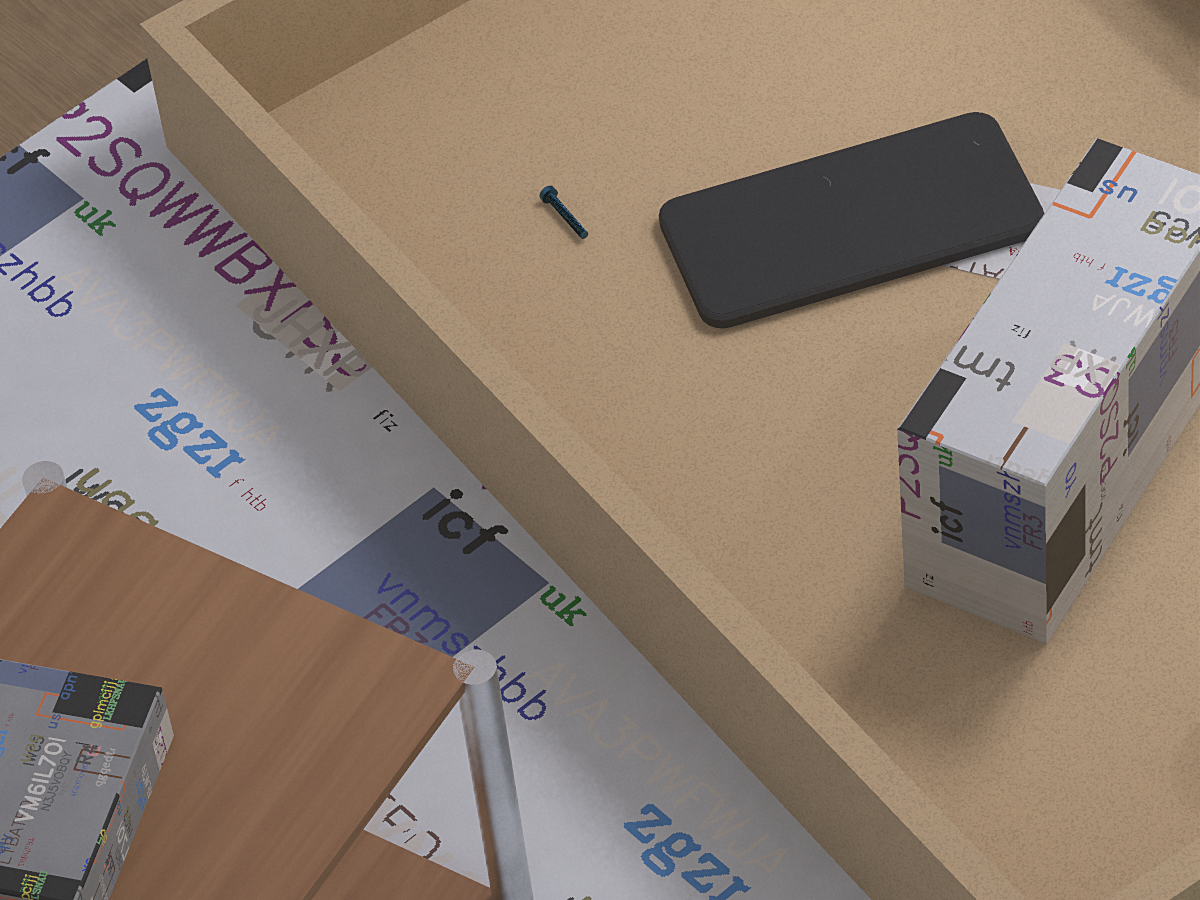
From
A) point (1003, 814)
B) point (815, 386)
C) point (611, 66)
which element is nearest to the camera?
point (1003, 814)

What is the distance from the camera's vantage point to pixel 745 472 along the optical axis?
187.6 centimetres

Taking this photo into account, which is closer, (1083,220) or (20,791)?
(20,791)

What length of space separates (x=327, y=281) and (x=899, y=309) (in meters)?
0.233

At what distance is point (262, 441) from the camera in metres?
1.910

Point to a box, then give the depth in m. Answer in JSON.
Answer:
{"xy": [1058, 397], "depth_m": 1.762}

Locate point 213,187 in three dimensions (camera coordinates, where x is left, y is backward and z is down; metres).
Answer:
(0.163, -1.991, -0.111)

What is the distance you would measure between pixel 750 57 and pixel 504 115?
109 millimetres

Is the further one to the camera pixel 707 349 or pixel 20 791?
pixel 707 349

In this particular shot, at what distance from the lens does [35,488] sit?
1709 mm

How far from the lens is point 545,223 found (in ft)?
6.463

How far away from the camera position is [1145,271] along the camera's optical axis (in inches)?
70.78

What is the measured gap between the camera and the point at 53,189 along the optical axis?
2.009 metres

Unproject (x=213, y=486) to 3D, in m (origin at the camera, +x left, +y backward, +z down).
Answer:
(0.155, -1.897, 0.015)

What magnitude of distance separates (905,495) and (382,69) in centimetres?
37.1

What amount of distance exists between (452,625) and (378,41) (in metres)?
0.315

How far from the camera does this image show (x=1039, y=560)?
1.772m

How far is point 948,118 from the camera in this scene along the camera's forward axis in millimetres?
1990
